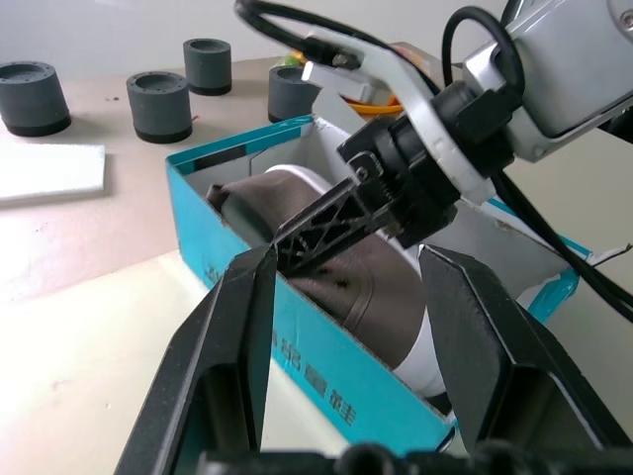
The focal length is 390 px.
<question>The surface at column 498, row 80 is how far from the camera?
[A] 25 cm
[B] 41 cm
[C] 15 cm</question>
<answer>C</answer>
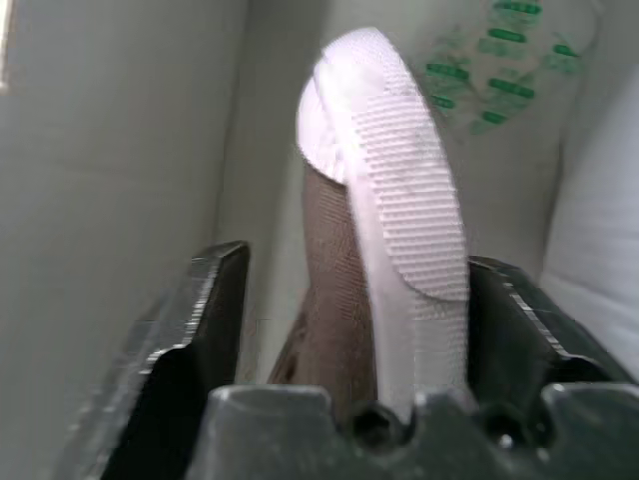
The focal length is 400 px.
<question>The surface at column 431, row 368 is how far from the camera?
[A] 5 cm
[B] 7 cm</question>
<answer>B</answer>
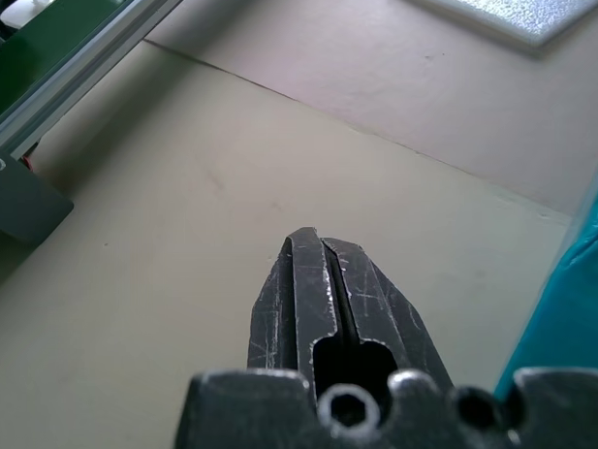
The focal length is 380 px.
<question>The surface at column 463, row 277 is how far from the camera?
[A] 11 cm
[B] 18 cm</question>
<answer>B</answer>
